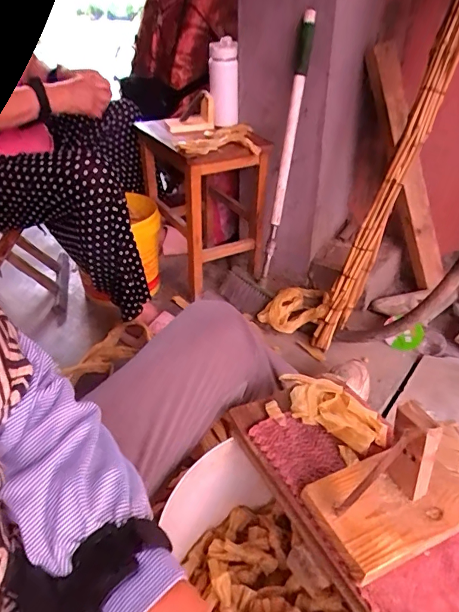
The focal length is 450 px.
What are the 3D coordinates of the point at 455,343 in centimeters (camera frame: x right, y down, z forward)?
(55.8, 9.2, 110.7)

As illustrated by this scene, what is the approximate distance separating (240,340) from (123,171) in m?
0.873

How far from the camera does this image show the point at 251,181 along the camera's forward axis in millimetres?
1162

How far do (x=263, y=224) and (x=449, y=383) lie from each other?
1.889 ft

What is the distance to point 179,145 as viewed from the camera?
3.254 feet

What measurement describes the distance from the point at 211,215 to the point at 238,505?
0.967m

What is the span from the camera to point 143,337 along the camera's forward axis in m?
1.093

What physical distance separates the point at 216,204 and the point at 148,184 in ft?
0.737

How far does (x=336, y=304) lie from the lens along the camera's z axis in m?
1.048

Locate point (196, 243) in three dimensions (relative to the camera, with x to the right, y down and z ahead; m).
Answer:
(-0.083, -0.159, 1.128)

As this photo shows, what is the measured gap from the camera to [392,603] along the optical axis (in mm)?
356

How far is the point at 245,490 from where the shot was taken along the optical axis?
0.591 meters

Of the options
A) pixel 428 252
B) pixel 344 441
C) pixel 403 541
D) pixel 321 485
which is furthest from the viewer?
pixel 428 252

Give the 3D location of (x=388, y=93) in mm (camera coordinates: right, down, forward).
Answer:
(383, -511, 1080)

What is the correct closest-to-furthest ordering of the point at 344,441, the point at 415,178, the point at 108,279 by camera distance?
the point at 344,441 → the point at 108,279 → the point at 415,178

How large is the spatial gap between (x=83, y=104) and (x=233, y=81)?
357 millimetres

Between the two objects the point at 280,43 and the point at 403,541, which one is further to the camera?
the point at 280,43

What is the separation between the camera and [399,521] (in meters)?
0.401

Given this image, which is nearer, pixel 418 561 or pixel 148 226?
pixel 418 561

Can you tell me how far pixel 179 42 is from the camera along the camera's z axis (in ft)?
4.524

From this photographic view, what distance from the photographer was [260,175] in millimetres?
1108

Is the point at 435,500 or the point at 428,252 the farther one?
the point at 428,252

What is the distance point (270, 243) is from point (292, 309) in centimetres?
17.8
